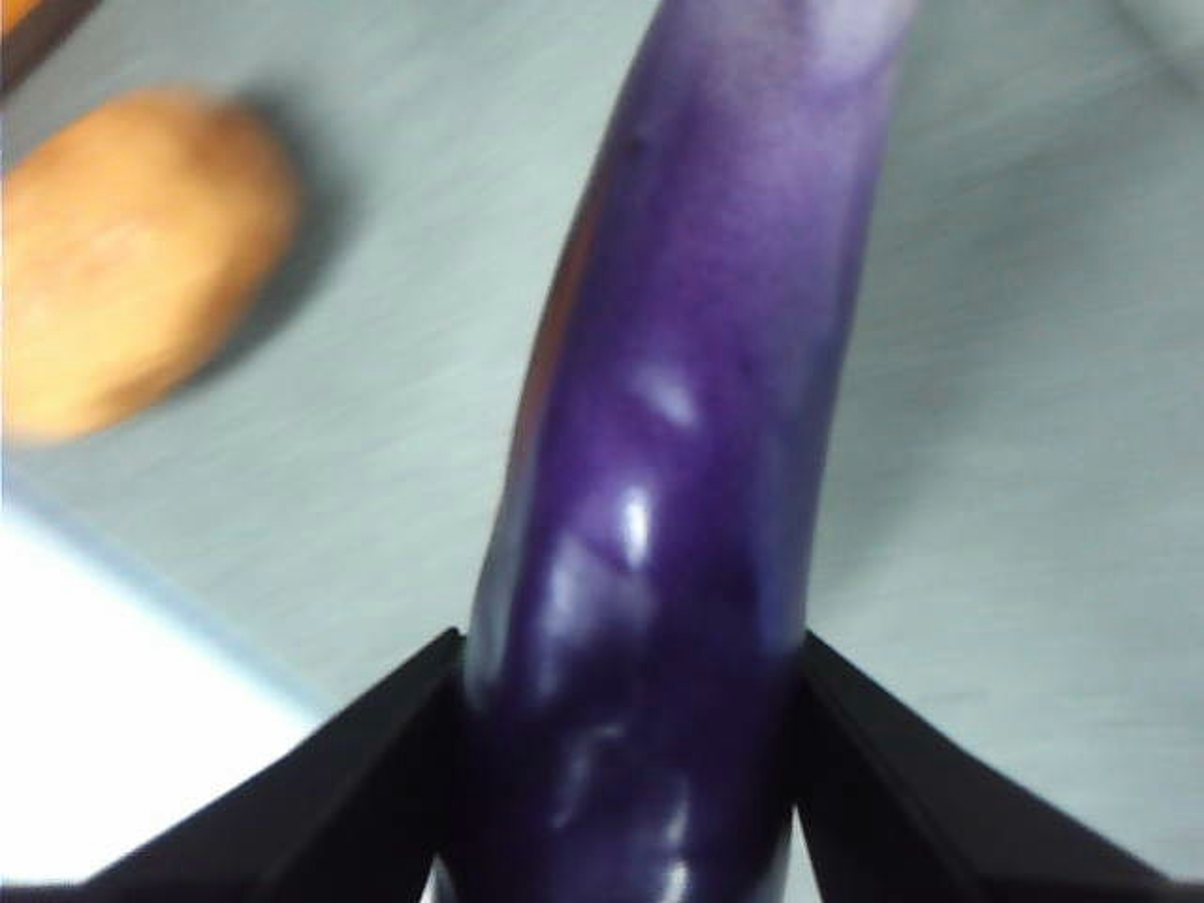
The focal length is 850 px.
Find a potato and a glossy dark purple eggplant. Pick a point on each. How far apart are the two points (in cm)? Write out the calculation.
Potato: pixel (132, 254), depth ≈ 19.8 cm
Glossy dark purple eggplant: pixel (659, 491), depth ≈ 8.2 cm
Difference across the image ≈ 12.6 cm
Depth difference = 19.8 − 8.2 = 11.6 cm
Distance = √(difference across the image² + depth difference²) = √(12.6² + 11.6²) = 17.1 cm
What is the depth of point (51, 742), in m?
0.261
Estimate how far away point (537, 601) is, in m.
0.083
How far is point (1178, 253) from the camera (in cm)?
27.0
